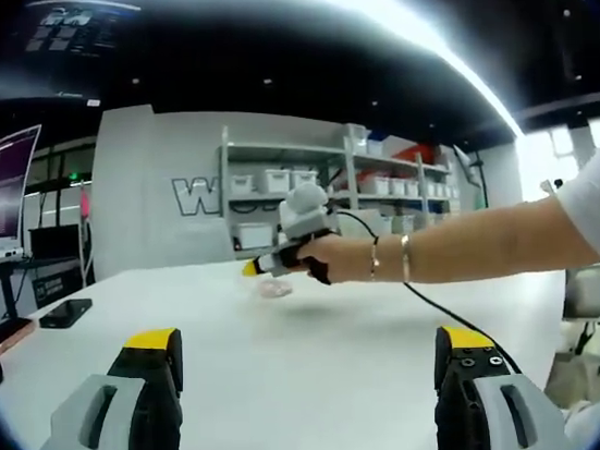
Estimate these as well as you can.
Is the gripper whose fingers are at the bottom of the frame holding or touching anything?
No, its fingers are open with nothing between them.
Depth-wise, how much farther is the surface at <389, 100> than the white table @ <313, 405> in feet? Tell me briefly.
Around 9.1 feet deeper.
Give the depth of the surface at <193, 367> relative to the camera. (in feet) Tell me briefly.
Looks like 0.6 feet.
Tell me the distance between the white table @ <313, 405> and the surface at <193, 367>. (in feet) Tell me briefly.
Just about 0.4 feet.
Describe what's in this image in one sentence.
A wide-angle view over a white table in a workshop-like room, with two yellow-tipped gripper fingers in the foreground, a person's arm reaching in from the right with a handheld device, and shelves of white bins along the back wall.
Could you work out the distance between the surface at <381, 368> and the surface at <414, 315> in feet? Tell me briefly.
approx 0.4 feet
